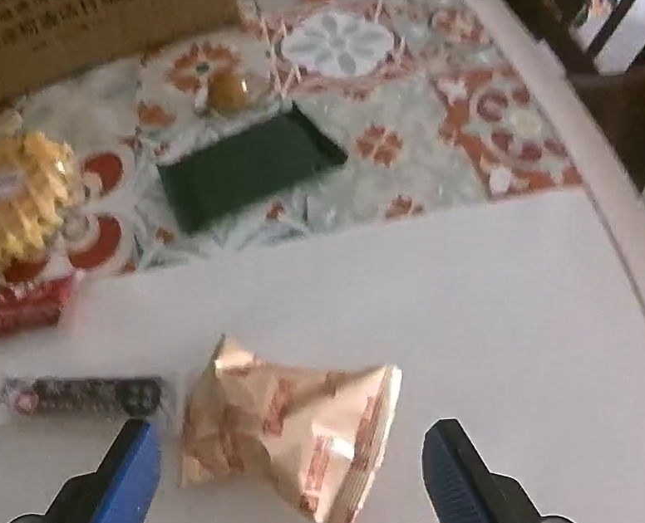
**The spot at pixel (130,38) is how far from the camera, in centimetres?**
31.6

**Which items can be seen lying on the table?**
There is a shiny copper-coloured packet, a dark green packet, a red packet, a dark item in clear wrapping, a ridged yellow item, a small round amber item and part of a cardboard box.

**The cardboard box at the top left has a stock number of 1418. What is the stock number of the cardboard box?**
The stock number of the cardboard box is 1418.

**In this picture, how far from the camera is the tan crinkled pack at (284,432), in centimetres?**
16.8

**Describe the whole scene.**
Several small packaged items are spread over a table that is partly plain white and partly covered by a floral tile pattern. A shiny copper-coloured packet sits between the two gripper fingers at the bottom, and a dark green packet lies on the patterned area. Part of a brown cardboard box shows at the top left.

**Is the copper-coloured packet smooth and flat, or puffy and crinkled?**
It is puffy and crinkled.

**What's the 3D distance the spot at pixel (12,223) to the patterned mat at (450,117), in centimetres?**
24.9

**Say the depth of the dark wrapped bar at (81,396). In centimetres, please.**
19.7

